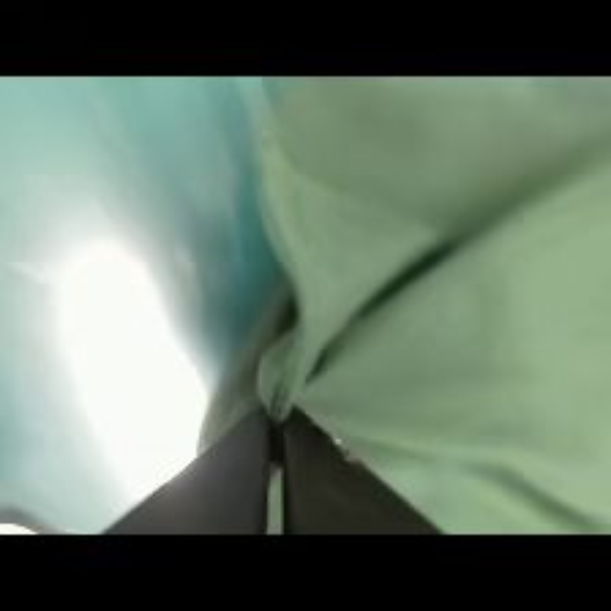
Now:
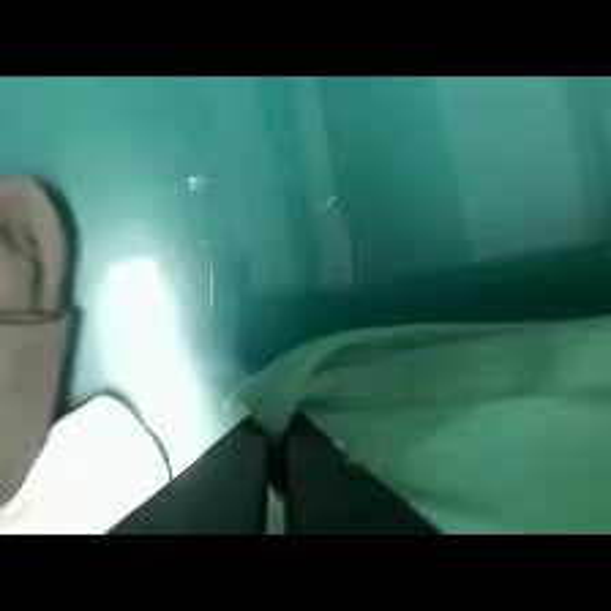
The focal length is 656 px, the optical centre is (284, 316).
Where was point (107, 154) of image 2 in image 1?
out of view
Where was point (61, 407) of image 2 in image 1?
out of view
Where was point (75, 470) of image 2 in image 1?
out of view
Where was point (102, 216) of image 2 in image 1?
out of view
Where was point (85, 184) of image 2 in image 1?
out of view
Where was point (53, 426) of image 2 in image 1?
out of view
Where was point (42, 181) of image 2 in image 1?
out of view
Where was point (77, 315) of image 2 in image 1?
out of view
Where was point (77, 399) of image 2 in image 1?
out of view
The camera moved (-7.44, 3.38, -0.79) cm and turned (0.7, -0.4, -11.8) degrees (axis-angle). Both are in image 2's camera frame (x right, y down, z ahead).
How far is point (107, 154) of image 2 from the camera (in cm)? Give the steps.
In image 1: out of view, so can't triangulate
Depth ≈ 36.0 cm
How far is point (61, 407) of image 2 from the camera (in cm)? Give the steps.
In image 1: out of view, so can't triangulate
Depth ≈ 35.2 cm
